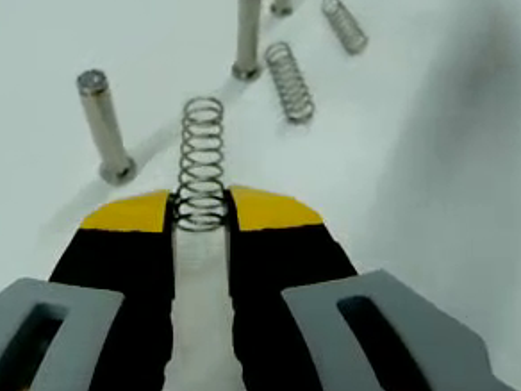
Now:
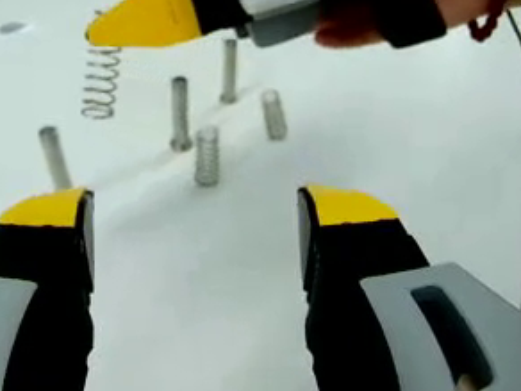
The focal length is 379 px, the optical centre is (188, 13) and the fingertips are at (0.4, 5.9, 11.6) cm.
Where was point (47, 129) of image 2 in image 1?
[87, 74]
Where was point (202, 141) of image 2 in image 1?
[275, 65]
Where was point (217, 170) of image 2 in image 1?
[308, 100]
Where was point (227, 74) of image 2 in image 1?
out of view
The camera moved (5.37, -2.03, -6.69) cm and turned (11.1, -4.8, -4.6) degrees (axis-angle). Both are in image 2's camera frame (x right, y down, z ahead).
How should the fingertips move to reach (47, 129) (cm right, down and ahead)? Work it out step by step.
Match in image 1: (87, 74)
Lens distortion: too large to triangulate
Depth by eye ~ 20.1 cm
Right of the camera ~ -8.2 cm
Down from the camera ~ 6.7 cm
From the fingertips = (right, down, depth) - fingertips = (-8.2, 6.7, 20.1) - (0.4, 5.9, 11.6) = (-8.6, 0.8, 8.5) cm
If I closed now, would that point be between the fingertips? no
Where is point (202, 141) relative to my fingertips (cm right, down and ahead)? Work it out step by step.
Match in image 1: (275, 65)
Lens distortion: small
With the camera's turn undone = (275, 65) rotated by (-11.1, 4.8, 4.6) degrees = (307, 154)
Disparity in x = 307 - 202 = 105 px
Pixels from centre = 307 - 188 = 119 px
Depth = (focal length * move right - pixels from centre * move ahead) / disparity = (379 * 5.37 - 119 * (-6.69)) / 105 = (2035.23 - (-796.11)) / 105 = 2831.34 / 105 = 27.0 cm
Right of the camera ~ 1.0 cm
Down from the camera ~ 9.6 cm
From the fingertips = (right, down, depth) - fingertips = (1.0, 9.6, 27.0) - (0.4, 5.9, 11.6) = (0.6, 3.7, 15.4) cm
If I closed now, would that point be between the fingertips? no
